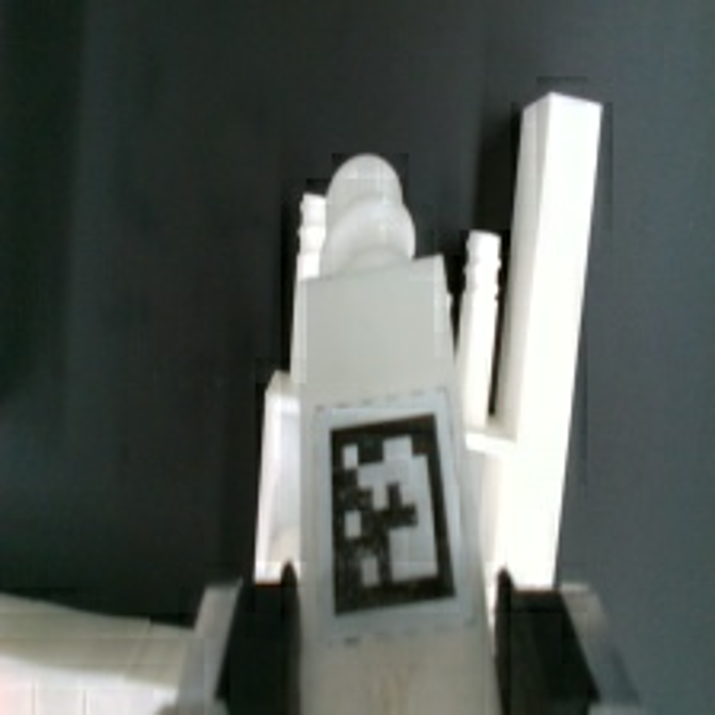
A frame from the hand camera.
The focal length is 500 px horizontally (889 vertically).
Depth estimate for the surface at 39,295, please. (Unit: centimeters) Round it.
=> Around 22 centimeters
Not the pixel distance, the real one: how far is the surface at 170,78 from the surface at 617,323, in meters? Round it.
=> Around 0.21 meters
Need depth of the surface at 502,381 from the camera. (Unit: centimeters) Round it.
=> Around 22 centimeters
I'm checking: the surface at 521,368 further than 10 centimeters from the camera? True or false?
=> True
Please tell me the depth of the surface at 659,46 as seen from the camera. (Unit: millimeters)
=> Around 226 millimeters
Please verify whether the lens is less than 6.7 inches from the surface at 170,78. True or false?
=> False
